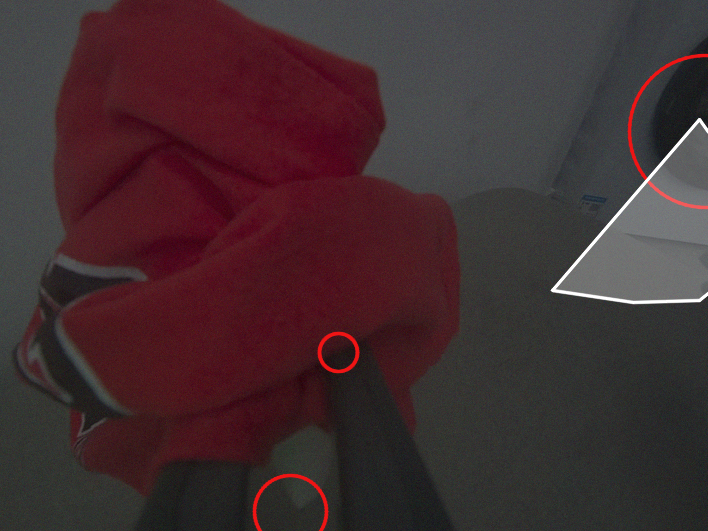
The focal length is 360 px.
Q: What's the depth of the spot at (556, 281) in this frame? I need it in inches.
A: 21.9
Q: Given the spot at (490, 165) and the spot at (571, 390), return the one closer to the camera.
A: spot at (571, 390)
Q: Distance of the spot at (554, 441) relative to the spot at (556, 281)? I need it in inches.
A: 10.0
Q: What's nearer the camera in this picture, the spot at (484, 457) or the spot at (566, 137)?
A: spot at (484, 457)
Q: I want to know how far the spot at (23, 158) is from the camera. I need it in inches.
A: 15.1
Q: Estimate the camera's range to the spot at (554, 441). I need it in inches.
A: 14.6
